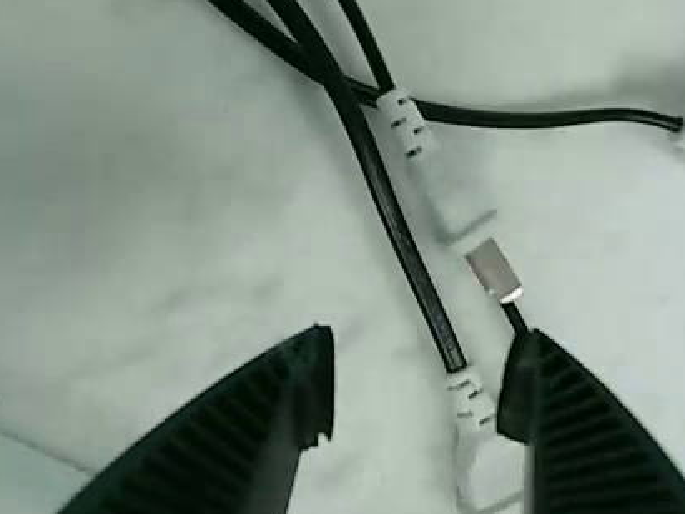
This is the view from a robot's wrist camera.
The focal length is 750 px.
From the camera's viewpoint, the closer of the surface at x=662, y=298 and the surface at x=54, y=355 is the surface at x=54, y=355.
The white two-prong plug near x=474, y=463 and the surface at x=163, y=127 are 11 cm apart.
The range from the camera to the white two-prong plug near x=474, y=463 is 19 cm.
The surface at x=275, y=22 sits 17 cm from the camera.
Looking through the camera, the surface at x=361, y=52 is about 18 cm away.
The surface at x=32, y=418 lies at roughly 17 cm from the camera.
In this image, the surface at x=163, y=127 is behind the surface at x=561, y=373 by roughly 6 cm.
